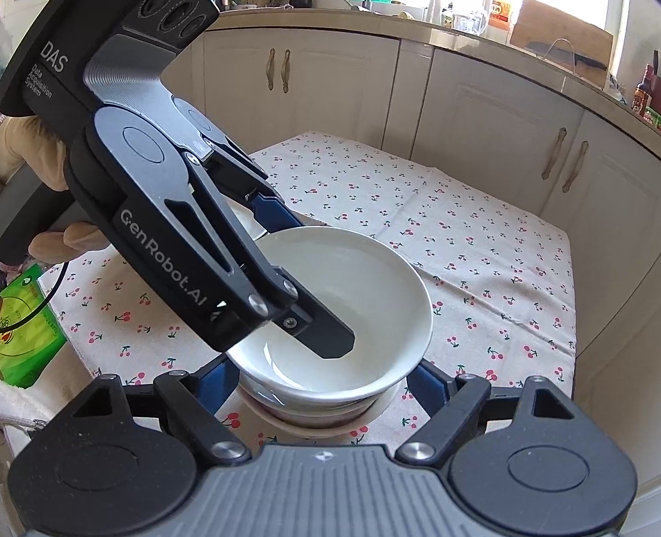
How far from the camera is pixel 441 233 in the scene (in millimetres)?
404

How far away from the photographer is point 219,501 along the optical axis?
1.50 inches

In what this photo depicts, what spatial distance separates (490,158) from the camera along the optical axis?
68.6cm

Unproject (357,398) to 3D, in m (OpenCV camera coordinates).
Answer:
(0.010, 0.047, 0.111)

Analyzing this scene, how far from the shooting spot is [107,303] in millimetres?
263

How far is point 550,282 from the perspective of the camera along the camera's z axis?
0.35 metres

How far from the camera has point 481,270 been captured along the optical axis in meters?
0.35

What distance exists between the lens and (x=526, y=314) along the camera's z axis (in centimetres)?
30.6

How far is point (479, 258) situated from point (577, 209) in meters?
0.49

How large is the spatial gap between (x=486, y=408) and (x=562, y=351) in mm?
274

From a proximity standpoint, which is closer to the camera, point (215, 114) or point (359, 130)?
point (359, 130)

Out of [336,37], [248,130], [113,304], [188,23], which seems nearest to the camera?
[188,23]

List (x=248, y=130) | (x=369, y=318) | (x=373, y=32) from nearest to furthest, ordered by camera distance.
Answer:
(x=369, y=318), (x=373, y=32), (x=248, y=130)

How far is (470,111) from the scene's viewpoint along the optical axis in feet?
2.13

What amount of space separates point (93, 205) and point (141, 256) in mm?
19

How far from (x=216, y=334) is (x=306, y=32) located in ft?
3.10

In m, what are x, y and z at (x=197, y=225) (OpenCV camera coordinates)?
(-0.034, -0.011, 0.077)

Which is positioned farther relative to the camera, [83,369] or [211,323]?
[83,369]

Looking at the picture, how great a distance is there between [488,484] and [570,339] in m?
0.34

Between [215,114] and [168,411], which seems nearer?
[168,411]

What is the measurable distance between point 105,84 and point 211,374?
110mm

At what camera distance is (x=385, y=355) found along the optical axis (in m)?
0.16

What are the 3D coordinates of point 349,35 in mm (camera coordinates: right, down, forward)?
(52, -611, 681)
